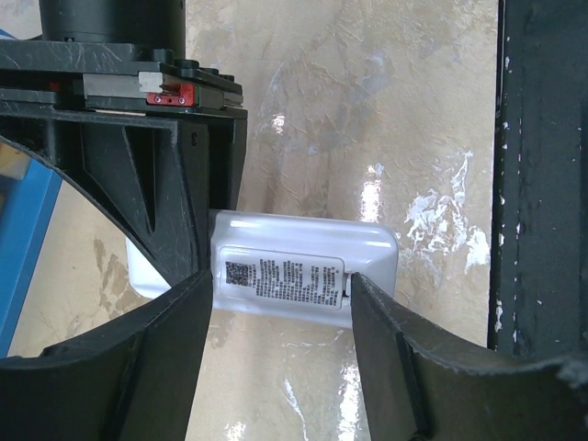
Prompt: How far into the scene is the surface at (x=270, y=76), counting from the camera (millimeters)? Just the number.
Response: 297

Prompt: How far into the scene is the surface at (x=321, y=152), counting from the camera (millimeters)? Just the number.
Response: 268

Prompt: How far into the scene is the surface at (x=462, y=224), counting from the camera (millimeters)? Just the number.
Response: 223

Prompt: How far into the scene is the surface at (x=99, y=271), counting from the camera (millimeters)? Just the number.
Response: 333

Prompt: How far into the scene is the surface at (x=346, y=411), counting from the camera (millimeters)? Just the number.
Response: 230

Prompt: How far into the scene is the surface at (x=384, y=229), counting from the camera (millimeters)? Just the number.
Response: 148

